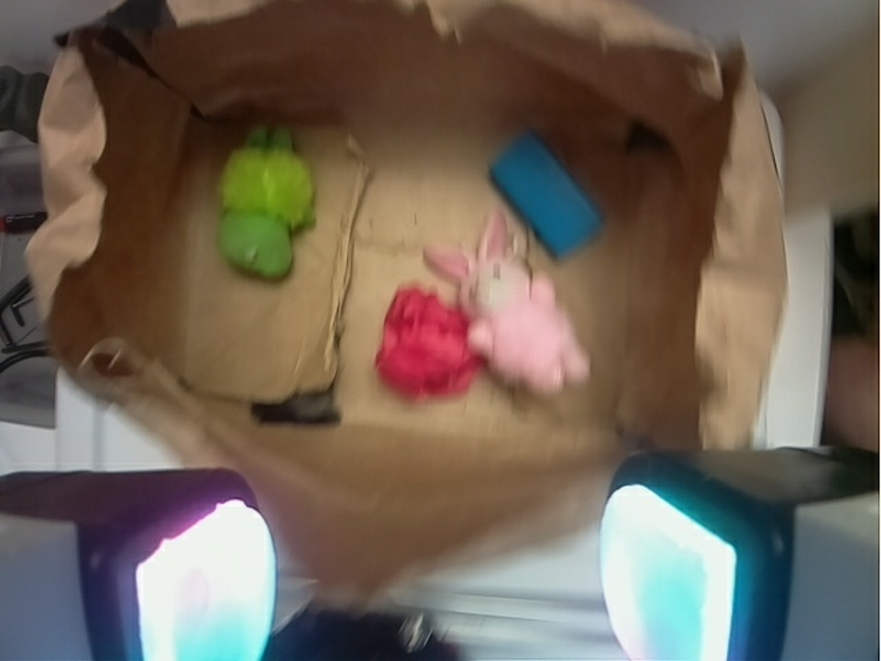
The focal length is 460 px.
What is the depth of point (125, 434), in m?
0.252
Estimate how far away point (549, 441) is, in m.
0.239
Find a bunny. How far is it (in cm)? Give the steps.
Position in the image: (525, 336)
Opposite edges: (469, 332), (553, 288)
Apparent size = sqrt((553 - 469)**2 + (332 - 288)**2) = 95 px
Real size ~ 4.9 cm
Depth = focal length * real size / apparent size = 460 * 4.9 / 95 = 23.7 cm
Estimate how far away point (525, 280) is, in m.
0.234
